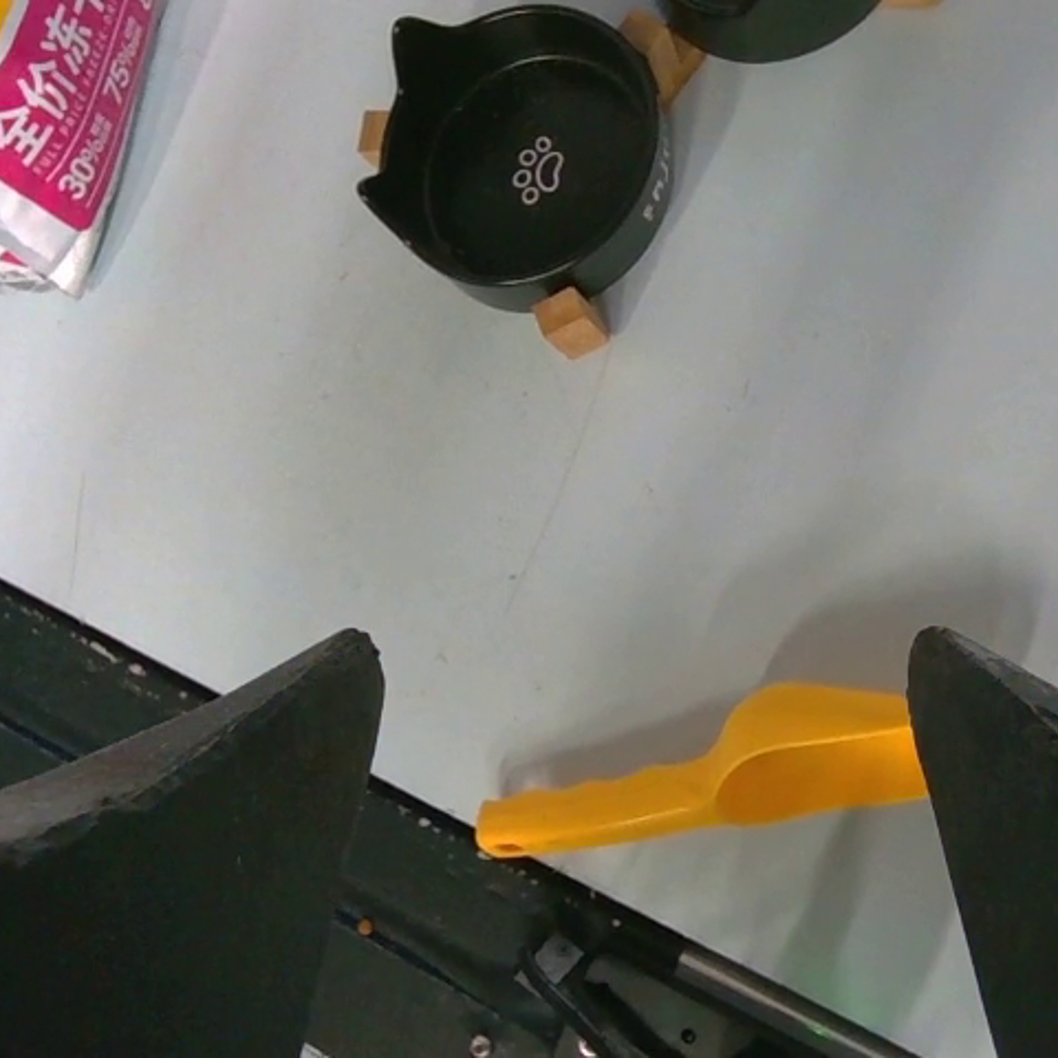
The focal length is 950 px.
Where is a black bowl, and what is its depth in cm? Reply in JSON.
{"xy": [516, 188], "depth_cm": 43.8}
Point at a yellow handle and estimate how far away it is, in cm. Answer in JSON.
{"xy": [640, 805], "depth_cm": 38.5}
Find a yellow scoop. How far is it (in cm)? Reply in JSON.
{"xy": [814, 748], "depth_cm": 35.9}
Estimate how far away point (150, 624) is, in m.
0.492
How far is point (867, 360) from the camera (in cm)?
41.4
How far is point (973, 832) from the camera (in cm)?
12.0
